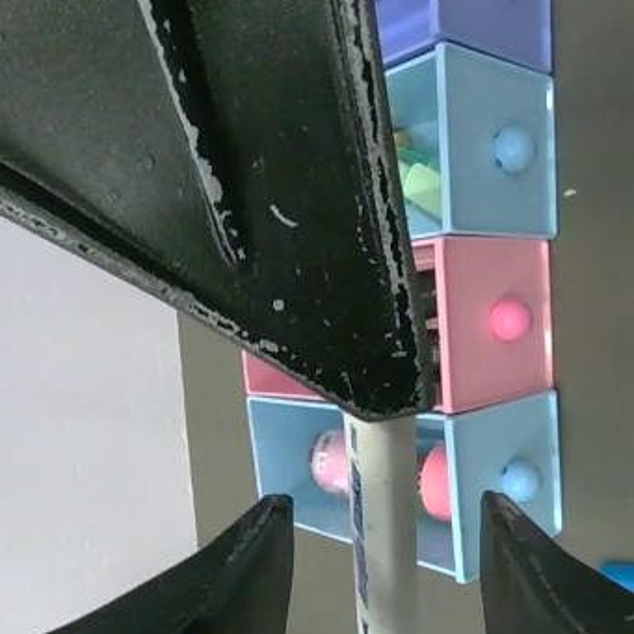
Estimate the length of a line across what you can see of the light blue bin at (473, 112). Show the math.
True size: about 7.3 cm
Edges: (469, 52), (475, 234)
Size in pixels = sqrt((475 - 469)^2 + (234 - 52)^2) = 182 px
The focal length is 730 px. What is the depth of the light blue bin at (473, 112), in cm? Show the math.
Distance = focal length * true size / size in pixels = 730 * 7.3 / 182 = 29.3 cm
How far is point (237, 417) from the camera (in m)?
0.589
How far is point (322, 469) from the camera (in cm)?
42.6
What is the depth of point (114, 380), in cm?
61.3
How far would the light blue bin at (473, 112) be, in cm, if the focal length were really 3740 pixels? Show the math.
Distance = focal length * true size / size in pixels = 3740 * 7.3 / 182 = 150.0 cm
